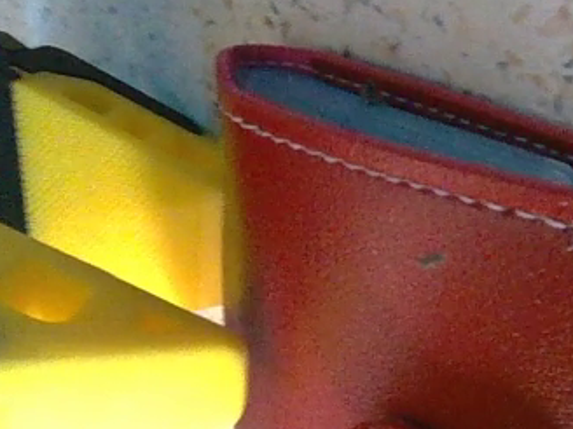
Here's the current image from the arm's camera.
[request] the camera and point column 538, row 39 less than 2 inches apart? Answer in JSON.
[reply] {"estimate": false}
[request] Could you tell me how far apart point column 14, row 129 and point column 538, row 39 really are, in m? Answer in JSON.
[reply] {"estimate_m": 0.100}
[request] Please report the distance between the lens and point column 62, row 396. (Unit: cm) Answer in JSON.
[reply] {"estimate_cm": 8.1}
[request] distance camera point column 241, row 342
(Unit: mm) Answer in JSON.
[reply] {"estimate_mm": 100}
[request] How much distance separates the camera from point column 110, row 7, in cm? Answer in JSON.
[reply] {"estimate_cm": 17.1}
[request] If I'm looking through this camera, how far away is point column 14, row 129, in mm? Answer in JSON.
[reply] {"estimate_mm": 139}
